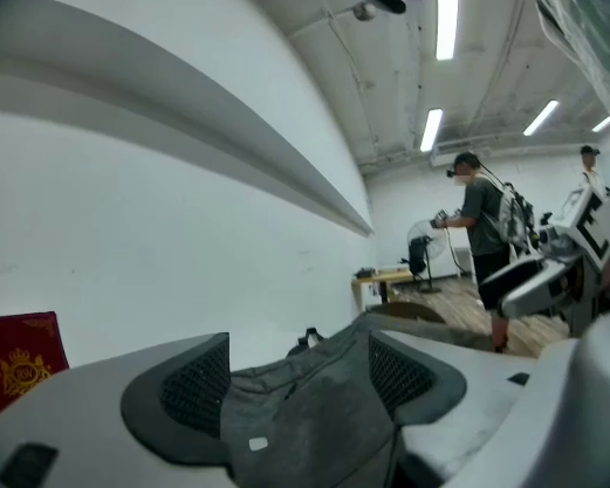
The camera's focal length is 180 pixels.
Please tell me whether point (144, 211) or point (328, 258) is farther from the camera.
point (328, 258)
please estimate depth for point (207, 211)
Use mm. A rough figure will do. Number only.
455
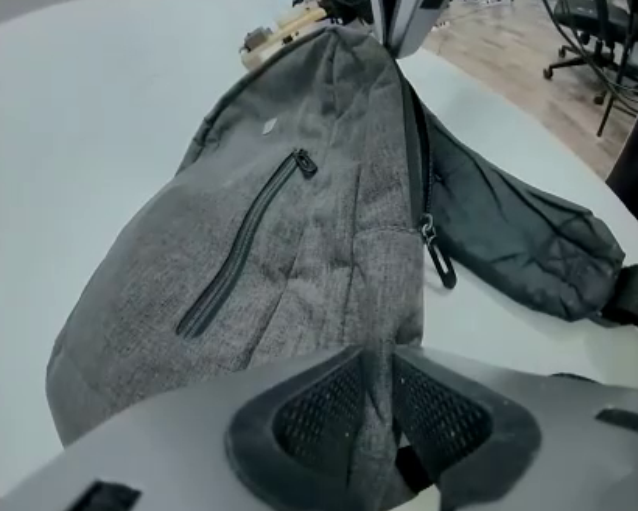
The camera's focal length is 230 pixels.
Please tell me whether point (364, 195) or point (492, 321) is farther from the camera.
point (364, 195)
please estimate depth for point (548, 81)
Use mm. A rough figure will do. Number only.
765
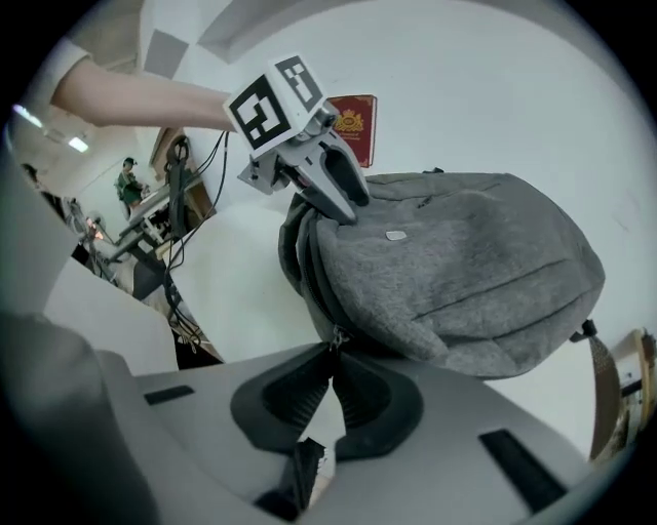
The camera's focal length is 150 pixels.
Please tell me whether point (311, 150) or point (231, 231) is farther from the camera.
point (231, 231)
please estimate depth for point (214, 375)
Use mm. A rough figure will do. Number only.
48
